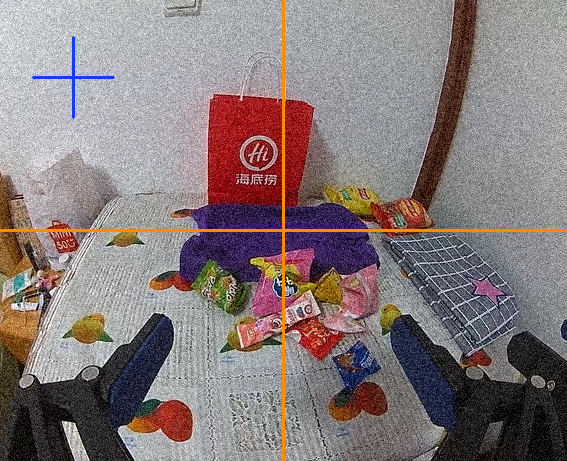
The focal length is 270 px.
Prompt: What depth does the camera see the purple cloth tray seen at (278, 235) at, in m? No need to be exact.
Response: 0.57 meters

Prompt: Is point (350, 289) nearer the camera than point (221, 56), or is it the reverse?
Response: point (350, 289)

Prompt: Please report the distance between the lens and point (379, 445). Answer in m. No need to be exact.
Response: 0.22 meters

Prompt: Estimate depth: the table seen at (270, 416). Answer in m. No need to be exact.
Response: 0.25 meters

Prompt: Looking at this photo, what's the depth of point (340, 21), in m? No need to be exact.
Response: 0.51 meters

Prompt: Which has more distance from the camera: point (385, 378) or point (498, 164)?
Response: point (498, 164)

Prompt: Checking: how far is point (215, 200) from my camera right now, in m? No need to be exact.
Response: 0.62 meters

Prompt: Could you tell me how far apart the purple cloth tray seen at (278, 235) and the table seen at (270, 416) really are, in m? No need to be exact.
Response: 0.38 meters

